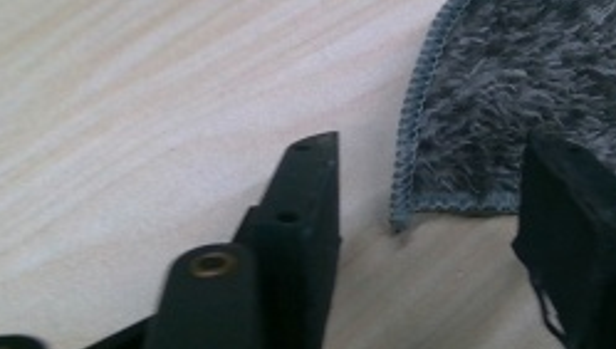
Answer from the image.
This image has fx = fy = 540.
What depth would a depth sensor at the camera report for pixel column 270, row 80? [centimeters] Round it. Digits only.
13
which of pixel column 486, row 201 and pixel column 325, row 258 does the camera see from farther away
pixel column 486, row 201
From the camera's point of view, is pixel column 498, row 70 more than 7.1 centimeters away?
Yes.
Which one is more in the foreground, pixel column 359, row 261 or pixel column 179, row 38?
pixel column 359, row 261
